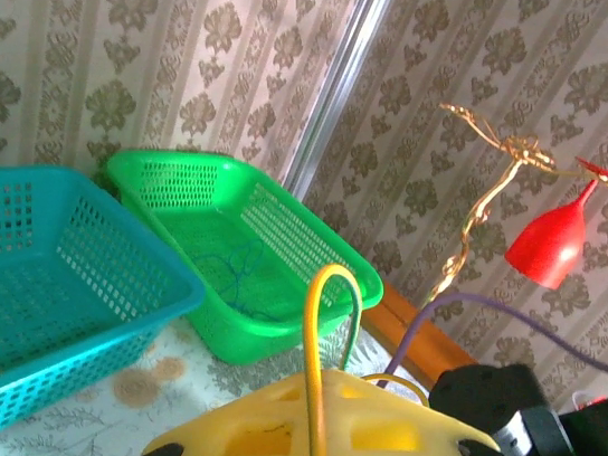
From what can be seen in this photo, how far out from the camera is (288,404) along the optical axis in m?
0.08

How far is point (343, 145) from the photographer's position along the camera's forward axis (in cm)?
88.3

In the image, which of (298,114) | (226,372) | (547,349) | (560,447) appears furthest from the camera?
(298,114)

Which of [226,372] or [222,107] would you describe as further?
[222,107]

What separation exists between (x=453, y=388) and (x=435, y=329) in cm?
43.7

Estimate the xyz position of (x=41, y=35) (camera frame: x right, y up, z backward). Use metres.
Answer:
(-0.287, 0.211, -0.481)

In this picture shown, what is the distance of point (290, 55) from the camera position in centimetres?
75.3

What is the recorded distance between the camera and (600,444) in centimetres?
26.5

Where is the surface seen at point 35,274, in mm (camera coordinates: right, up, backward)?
(-302, -52, -491)

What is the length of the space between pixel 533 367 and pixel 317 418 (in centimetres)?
75.7

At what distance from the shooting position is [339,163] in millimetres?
896

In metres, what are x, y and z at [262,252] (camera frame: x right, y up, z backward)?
(-0.068, -0.039, -0.710)

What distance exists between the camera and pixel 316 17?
2.445 ft

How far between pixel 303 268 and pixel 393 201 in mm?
259

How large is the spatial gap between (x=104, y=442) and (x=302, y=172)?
658mm

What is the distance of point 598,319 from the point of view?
0.63 metres

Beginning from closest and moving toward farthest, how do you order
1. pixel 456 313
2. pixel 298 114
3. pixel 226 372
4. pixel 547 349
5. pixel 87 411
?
1. pixel 87 411
2. pixel 226 372
3. pixel 547 349
4. pixel 456 313
5. pixel 298 114

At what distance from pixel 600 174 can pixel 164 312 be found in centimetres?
53.8

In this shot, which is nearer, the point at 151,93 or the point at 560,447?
the point at 560,447

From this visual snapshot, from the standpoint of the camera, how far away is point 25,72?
0.49m

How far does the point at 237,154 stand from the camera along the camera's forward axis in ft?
2.64

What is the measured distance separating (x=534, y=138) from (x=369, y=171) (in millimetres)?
299

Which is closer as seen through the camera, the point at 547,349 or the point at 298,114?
the point at 547,349
